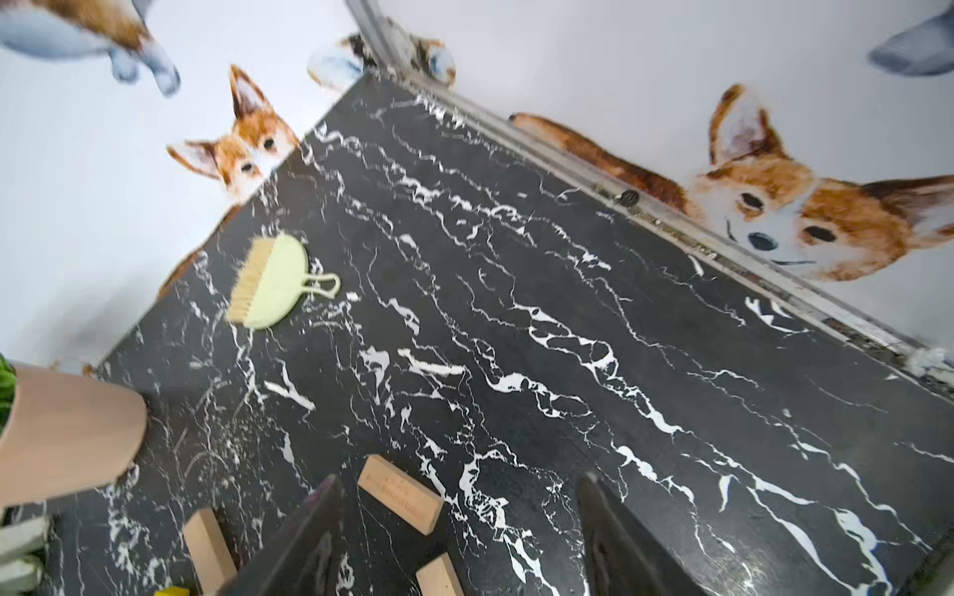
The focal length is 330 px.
Q1. What's nearer the fingertips, the brush at 273,276 or the tan wood block at 389,485? Answer in a sentence.
A1. Between the brush at 273,276 and the tan wood block at 389,485, my fingertips are closest to the tan wood block.

